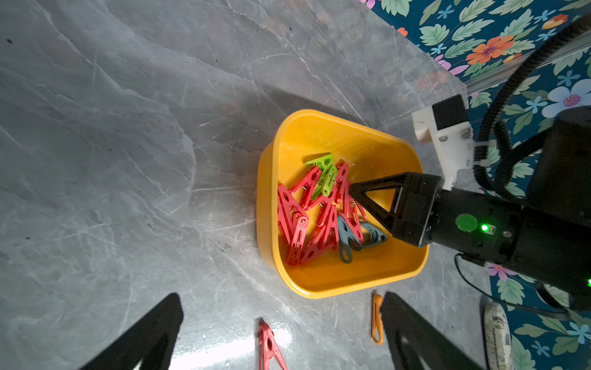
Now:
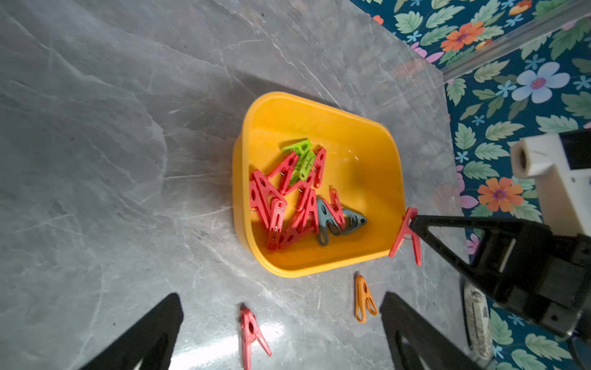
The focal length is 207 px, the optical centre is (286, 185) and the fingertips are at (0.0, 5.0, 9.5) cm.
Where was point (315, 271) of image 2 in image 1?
[335, 293]
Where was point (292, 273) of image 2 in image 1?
[313, 294]
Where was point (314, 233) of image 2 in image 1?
[334, 249]
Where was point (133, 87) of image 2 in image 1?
[167, 101]
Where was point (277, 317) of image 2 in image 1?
[294, 333]
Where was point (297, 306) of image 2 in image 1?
[314, 324]
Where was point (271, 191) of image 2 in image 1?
[293, 205]
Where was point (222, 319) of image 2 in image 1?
[241, 334]
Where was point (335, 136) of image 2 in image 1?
[358, 151]
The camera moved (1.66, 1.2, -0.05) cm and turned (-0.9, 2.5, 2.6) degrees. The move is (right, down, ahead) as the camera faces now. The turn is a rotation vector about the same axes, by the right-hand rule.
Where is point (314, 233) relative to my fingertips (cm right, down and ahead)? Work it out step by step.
In image 1: (334, 249)
Lens distortion: small
With the camera's turn undone = (334, 249) rotated by (0.9, -2.5, -2.6) degrees = (327, 243)
Disparity in x = 327 - 314 = 13 px
Pixels from centre = 327 - 286 = 41 px
Depth = (focal length * move right - pixels from centre * move ahead) / disparity = (207 * 1.66 - 41 * (-0.05)) / 13 = (343.62 - (-2.05)) / 13 = 345.67 / 13 = 26.6 cm
Right of the camera ~ 3.6 cm
Down from the camera ~ 5.7 cm
From the fingertips = (right, down, depth) - fingertips = (3.6, 5.7, 26.6) - (0.0, 5.0, 9.5) = (3.6, 0.7, 17.1) cm
Between the fingers? no
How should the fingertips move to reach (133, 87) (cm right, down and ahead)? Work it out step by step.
In image 1: (167, 101)
Lens distortion: small
With the camera's turn undone = (167, 101) rotated by (0.9, -2.5, -2.6) degrees = (150, 101)
Disparity in x = 150 - 133 = 17 px
Pixels from centre = 150 - 286 = -136 px
Depth = (focal length * move right - pixels from centre * move ahead) / disparity = (207 * 1.66 - (-136) * (-0.05)) / 17 = (343.62 - 6.8) / 17 = 336.82 / 17 = 19.8 cm
Right of the camera ~ -14.7 cm
Down from the camera ~ -8.8 cm
From the fingertips = (right, down, depth) - fingertips = (-14.7, -8.8, 19.8) - (0.0, 5.0, 9.5) = (-14.7, -13.8, 10.3) cm
Between the fingers? no
